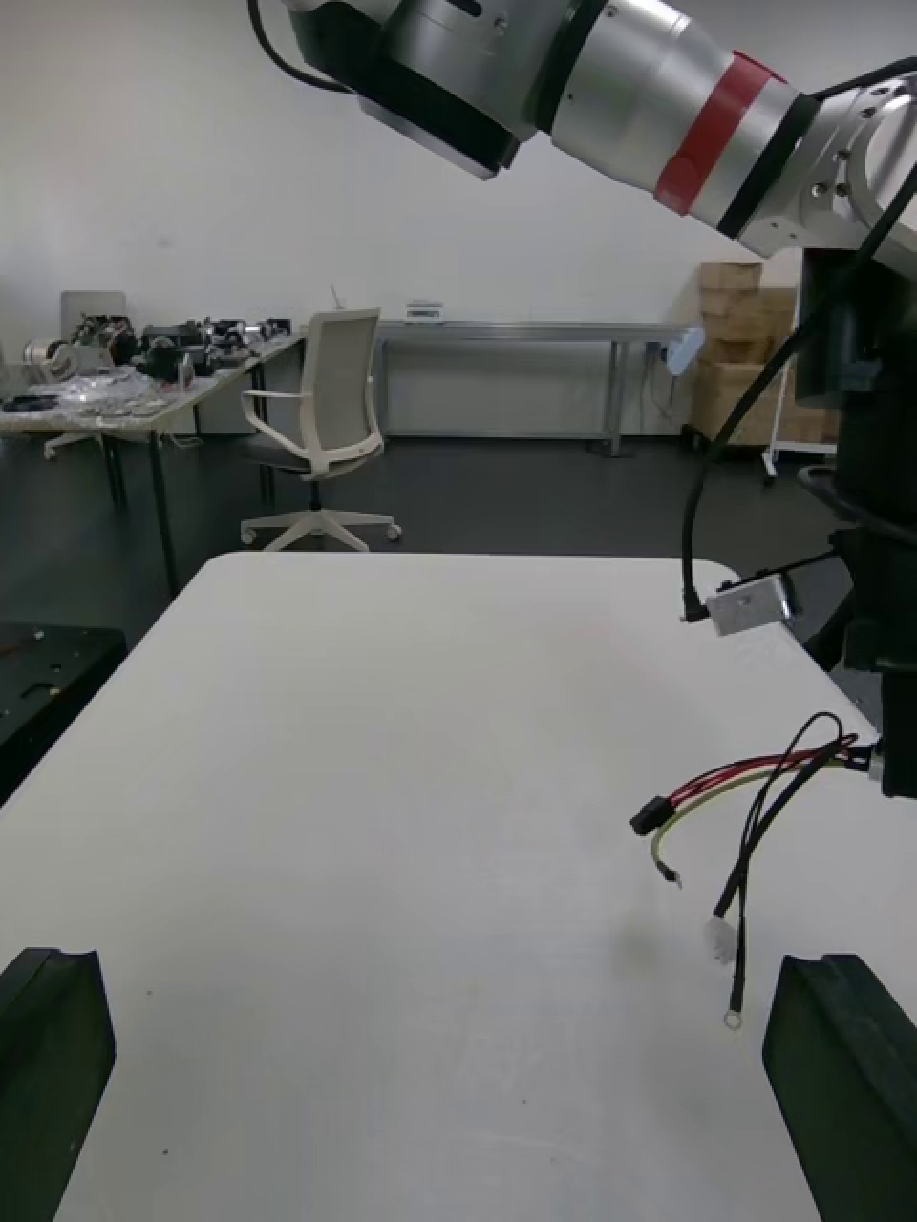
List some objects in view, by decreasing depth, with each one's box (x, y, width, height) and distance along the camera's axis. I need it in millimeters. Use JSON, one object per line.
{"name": "long grey table", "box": [374, 321, 312, 135], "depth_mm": 4799}
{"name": "cardboard box", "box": [701, 336, 75, 29], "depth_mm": 4798}
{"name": "cardboard box", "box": [692, 361, 137, 86], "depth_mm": 4770}
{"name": "cardboard box", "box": [703, 307, 73, 35], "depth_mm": 4678}
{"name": "cardboard box", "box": [701, 288, 65, 29], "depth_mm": 4630}
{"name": "cardboard box", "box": [758, 288, 39, 31], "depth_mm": 4616}
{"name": "cardboard box", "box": [699, 262, 63, 30], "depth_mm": 4611}
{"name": "white office chair", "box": [241, 309, 160, 243], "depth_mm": 2868}
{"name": "cluttered work table", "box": [0, 334, 306, 262], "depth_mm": 2278}
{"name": "black metal platform", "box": [0, 624, 126, 180], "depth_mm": 1844}
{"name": "cluttered work table", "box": [0, 554, 917, 668], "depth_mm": 473}

